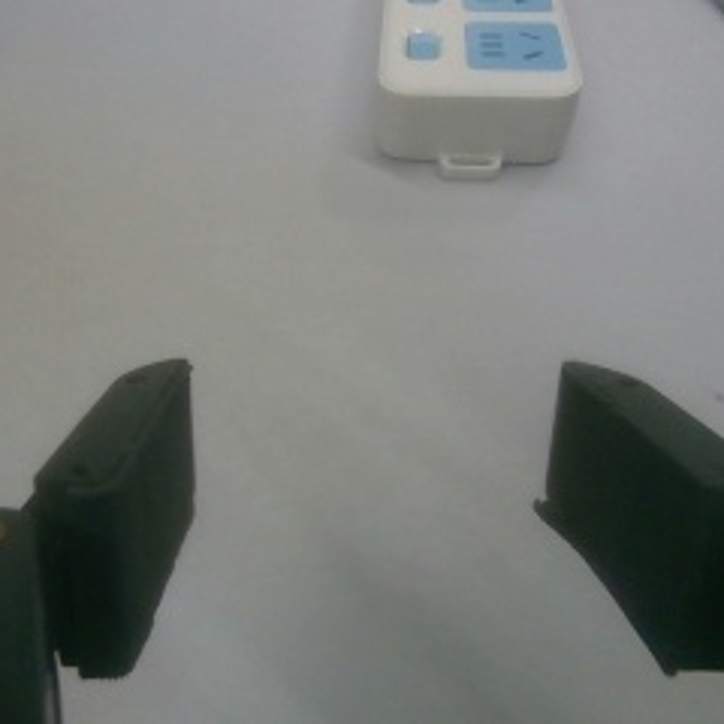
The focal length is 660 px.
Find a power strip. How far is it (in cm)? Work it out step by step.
Pixel: (481, 70)
Edges: (378, 88), (577, 88)
Size in pixels = 577 - 378 = 199 px
True size ≈ 6.8 cm
Depth = focal length · true size / size in pixels = 660 · 6.8 / 199 = 22.6 cm
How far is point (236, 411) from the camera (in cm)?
18.5
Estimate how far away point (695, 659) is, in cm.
7.0
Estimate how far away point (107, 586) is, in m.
0.068
